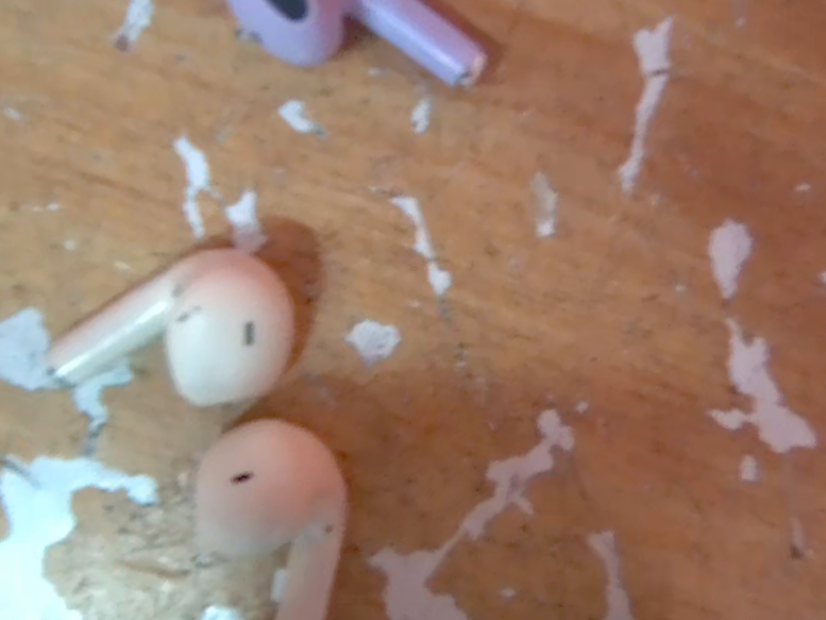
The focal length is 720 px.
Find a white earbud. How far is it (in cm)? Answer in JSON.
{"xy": [270, 484], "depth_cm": 9.4}
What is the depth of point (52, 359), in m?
0.10
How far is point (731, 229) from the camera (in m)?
0.10
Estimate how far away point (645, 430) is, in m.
0.10
